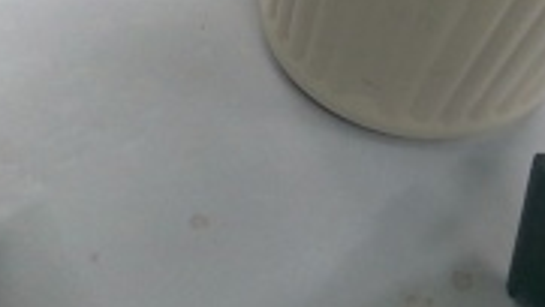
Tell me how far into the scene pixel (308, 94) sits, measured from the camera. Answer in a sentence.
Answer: That's 12.3 centimeters.
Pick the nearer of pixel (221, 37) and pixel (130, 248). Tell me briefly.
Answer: Looks like pixel (130, 248).
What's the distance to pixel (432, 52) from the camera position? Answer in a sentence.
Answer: It's 10.1 centimeters away.
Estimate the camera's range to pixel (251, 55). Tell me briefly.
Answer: Somewhere near 12.6 centimeters.
